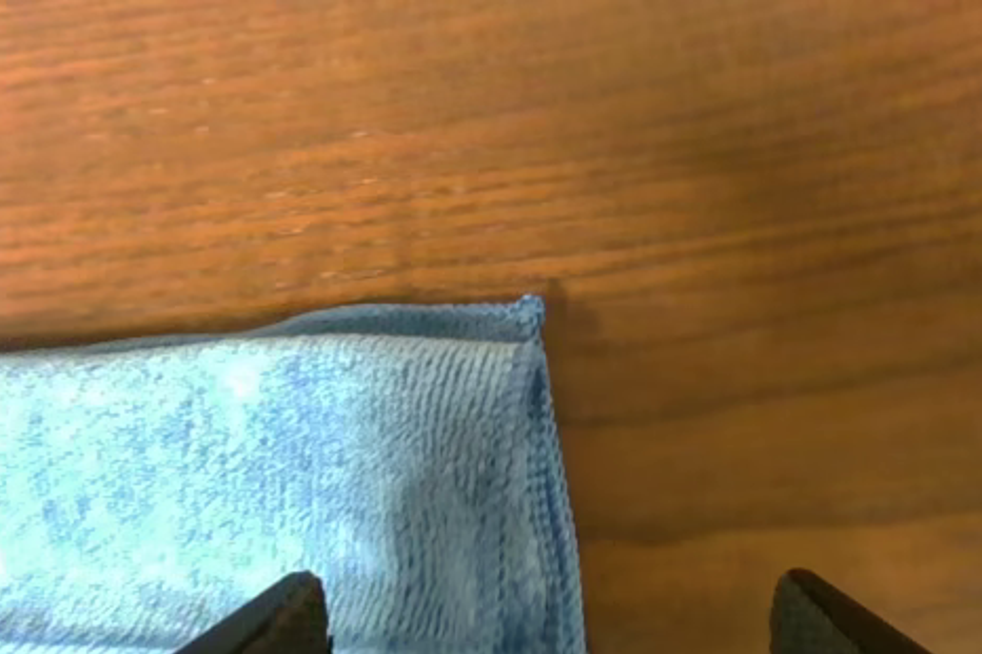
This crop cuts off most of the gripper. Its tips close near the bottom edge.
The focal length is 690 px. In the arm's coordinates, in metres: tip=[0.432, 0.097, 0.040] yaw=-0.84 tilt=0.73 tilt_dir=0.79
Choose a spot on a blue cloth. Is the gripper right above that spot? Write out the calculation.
Blue cloth: at (112, 477)
Going straight down, the gripper lands at: (550, 617)
Error right in the picture ≈ -0.083 m
Error up in the picture ≈ 0.025 m
Picture right, in the arm's axes = (cos(yaw), sin(yaw)) = (cos(-0.84), sin(-0.84)) = (0.667, -0.745)
Picture up, in the arm's axes = (-sin(yaw), cos(yaw)) = (0.745, 0.667)
Move = error right × picture right + error up × picture up = -0.083 × (0.667, -0.745) + 0.025 × (0.745, 0.667) = (-0.037, 0.079) m
New position = tip + move = (0.432, 0.097) + (-0.037, 0.079) = (0.395, 0.176) m
Length of the move = √((-0.037)² + 0.079²) = 0.087 m
Lined up (within 0.02 m)? 0.087 ≥ 0.02, so no
